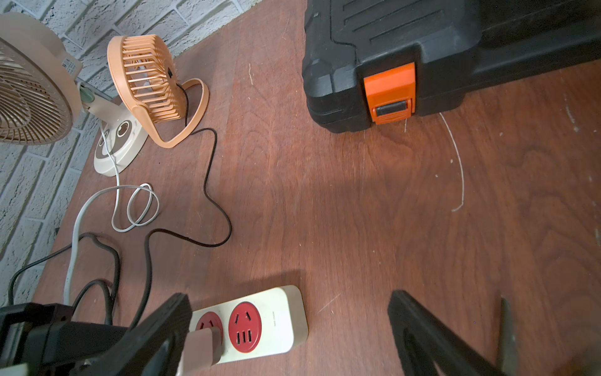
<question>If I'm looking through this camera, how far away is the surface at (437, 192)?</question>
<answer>roughly 17.5 cm</answer>
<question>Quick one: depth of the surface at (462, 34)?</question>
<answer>roughly 13.4 cm</answer>
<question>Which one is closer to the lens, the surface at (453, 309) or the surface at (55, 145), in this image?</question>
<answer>the surface at (453, 309)</answer>
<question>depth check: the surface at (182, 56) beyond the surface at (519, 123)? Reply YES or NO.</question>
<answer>YES</answer>
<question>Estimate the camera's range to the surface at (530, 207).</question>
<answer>roughly 14.6 cm</answer>
